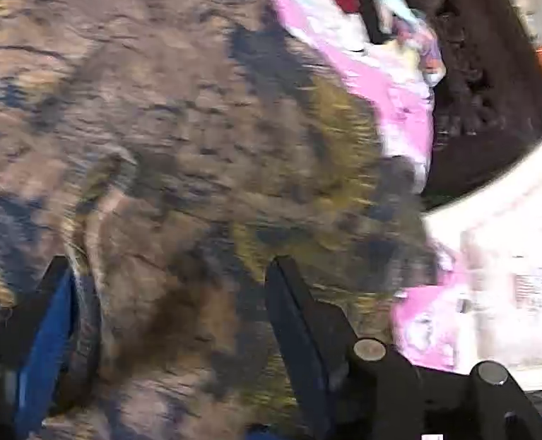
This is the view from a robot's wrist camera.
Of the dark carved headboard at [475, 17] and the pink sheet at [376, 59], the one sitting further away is the dark carved headboard.
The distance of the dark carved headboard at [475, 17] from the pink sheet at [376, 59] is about 50 cm.
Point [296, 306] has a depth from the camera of 10 cm.
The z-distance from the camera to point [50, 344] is 8 cm.
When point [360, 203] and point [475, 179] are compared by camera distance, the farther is point [475, 179].
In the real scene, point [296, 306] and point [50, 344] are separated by 6 cm, point to point.
